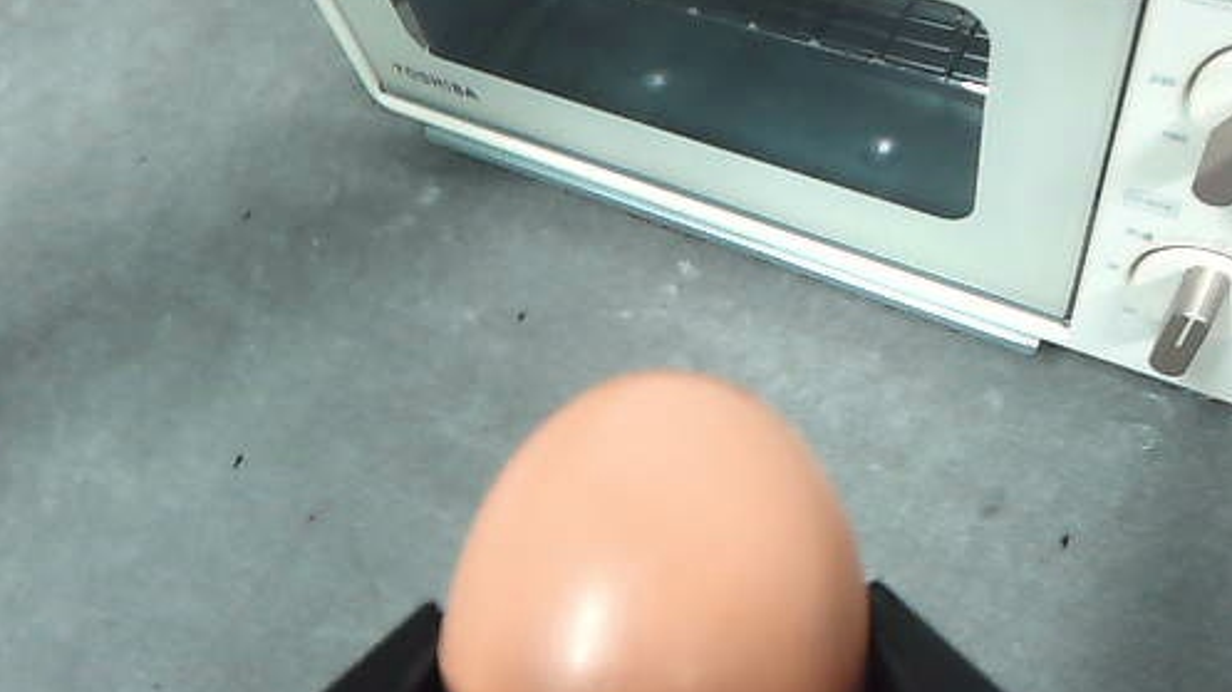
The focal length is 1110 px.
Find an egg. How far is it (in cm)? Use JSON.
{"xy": [658, 626], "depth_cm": 9.6}
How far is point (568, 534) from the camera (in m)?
0.102
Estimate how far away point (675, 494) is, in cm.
10.4
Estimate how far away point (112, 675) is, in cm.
39.8
